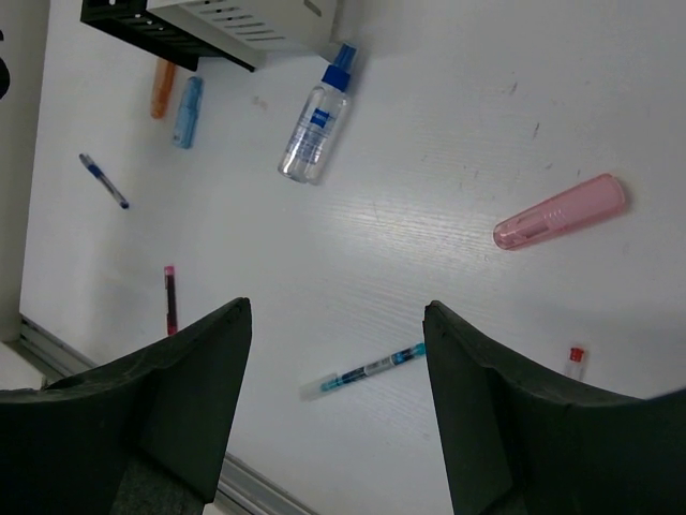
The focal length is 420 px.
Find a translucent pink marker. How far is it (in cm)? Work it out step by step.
Pixel: (594, 201)
Edges: (551, 198), (565, 231)
Apparent span = √((565 − 551)² + (231 − 198)²) = 36 px
True span ≈ 2.5 cm
Distance from the camera = focal length × true span ÷ apparent span = 420 × 2.5 ÷ 36 = 29.2 cm
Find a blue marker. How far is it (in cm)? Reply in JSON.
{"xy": [329, 383], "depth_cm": 38.9}
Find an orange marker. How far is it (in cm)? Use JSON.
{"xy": [165, 72], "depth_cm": 52.4}
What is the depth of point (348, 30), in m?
0.39
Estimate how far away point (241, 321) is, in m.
0.14
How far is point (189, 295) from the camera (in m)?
0.51
